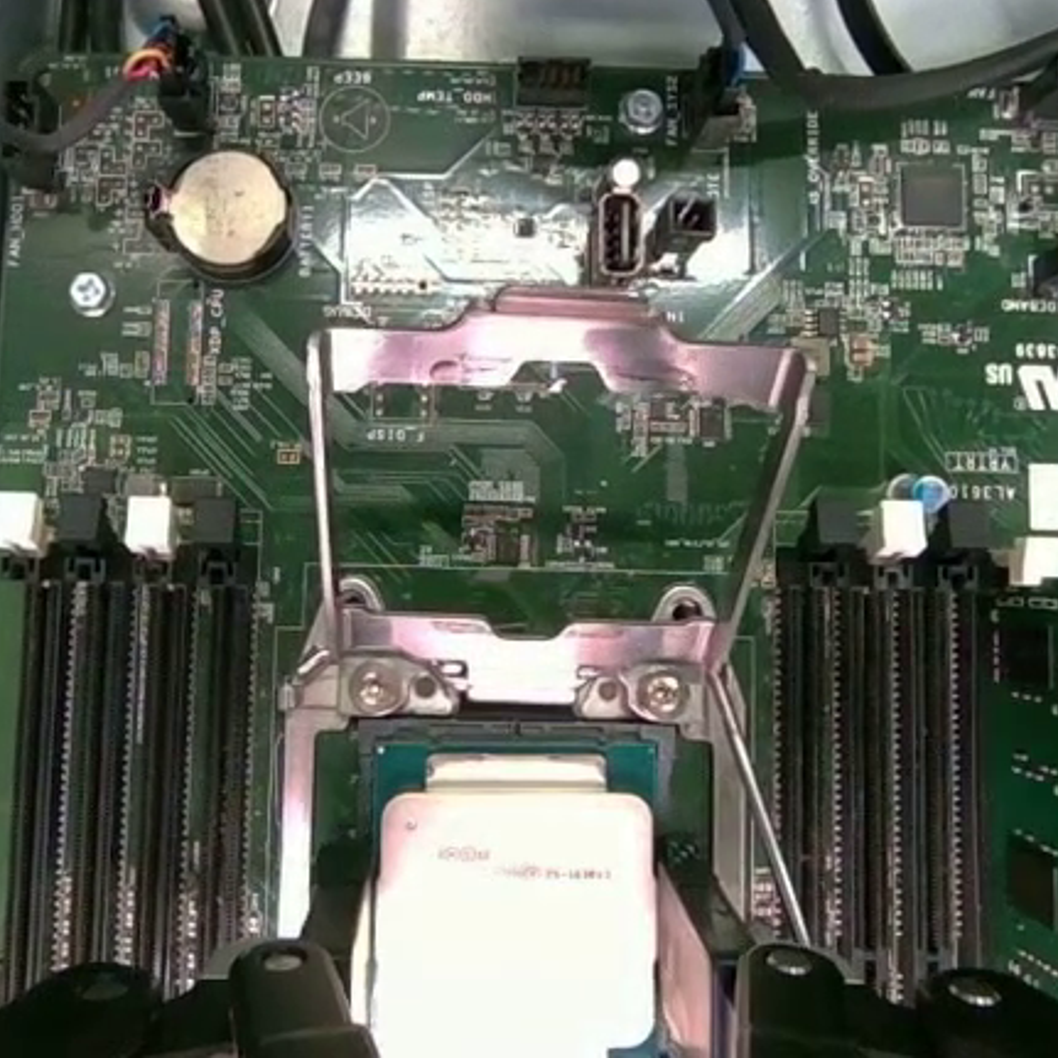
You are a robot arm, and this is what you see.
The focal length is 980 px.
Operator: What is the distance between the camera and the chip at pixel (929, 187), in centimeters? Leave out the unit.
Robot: 17
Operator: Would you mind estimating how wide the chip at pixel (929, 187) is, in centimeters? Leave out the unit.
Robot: 1
